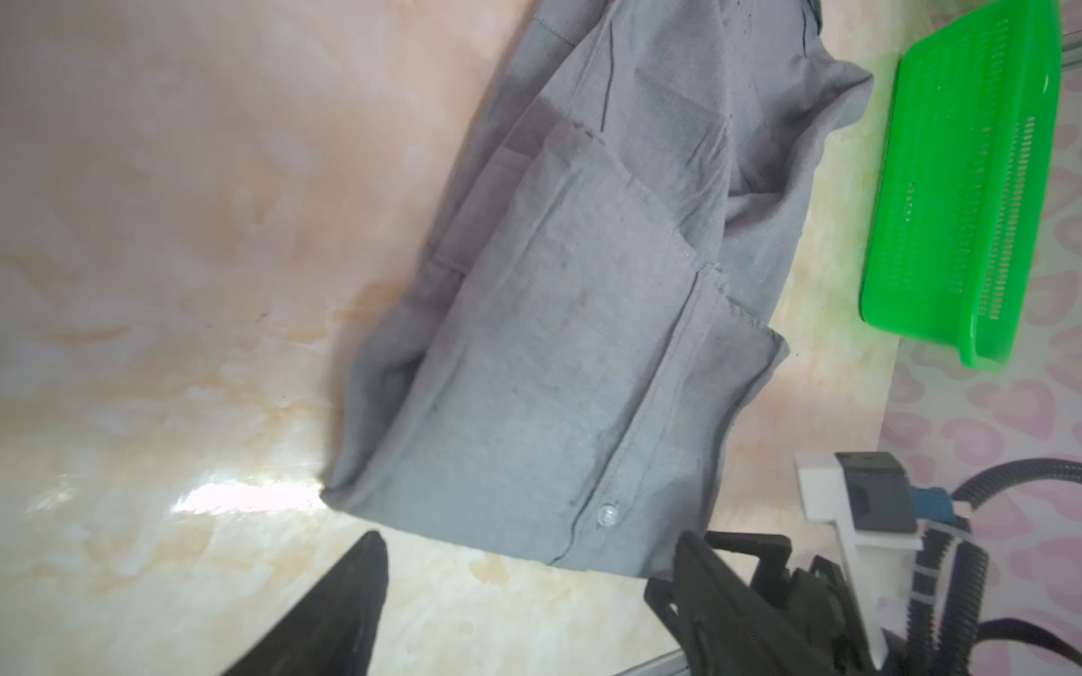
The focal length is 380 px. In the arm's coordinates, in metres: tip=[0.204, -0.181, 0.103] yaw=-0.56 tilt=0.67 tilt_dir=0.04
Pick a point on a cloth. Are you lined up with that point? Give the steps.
Cloth: pixel (561, 369)
Where the gripper would land if lowered vertically: (406, 436)
Error right in the image ≈ 0.060 m
Error up in the image ≈ 0.029 m
Image right, in the arm's axes = (cos(yaw), sin(yaw)) = (cos(-0.56), sin(-0.56)) = (0.847, -0.531)
Image up, in the arm's axes = (-sin(yaw), cos(yaw)) = (0.531, 0.847)
Move = error right * image right + error up * image up = 0.060 * (0.847, -0.531) + 0.029 * (0.531, 0.847) = (0.066, -0.007) m
Goal = tip + move = (0.204, -0.181) + (0.066, -0.007) = (0.270, -0.188) m
Distance to move = sqrt(0.066^2 + (-0.007)^2) = 0.066 m
Lined up (within 0.02 m)? 0.066 >= 0.02, so no
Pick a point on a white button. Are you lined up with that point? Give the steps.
White button: pixel (606, 515)
Where the gripper would land if lowered vertically: (406, 436)
Error right in the image ≈ 0.104 m
Error up in the image ≈ -0.056 m
Image right, in the arm's axes = (cos(yaw), sin(yaw)) = (cos(-0.56), sin(-0.56)) = (0.847, -0.531)
Image up, in the arm's axes = (-sin(yaw), cos(yaw)) = (0.531, 0.847)
Move = error right * image right + error up * image up = 0.104 * (0.847, -0.531) + (-0.056) * (0.531, 0.847) = (0.058, -0.103) m
Goal = tip + move = (0.204, -0.181) + (0.058, -0.103) = (0.262, -0.284) m
Distance to move = sqrt(0.058^2 + (-0.103)^2) = 0.118 m
Lined up (within 0.02 m)? 0.118 >= 0.02, so no
